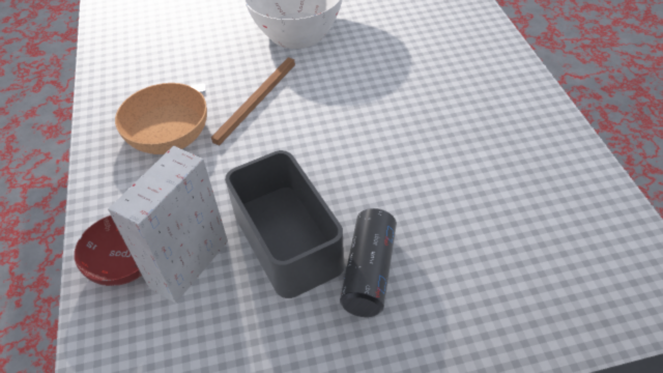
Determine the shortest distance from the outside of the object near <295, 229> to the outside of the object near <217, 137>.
13 cm

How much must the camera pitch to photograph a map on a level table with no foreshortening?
41°

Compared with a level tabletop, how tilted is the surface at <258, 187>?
90°

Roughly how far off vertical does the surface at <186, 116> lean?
90°

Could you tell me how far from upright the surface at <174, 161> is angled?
90°

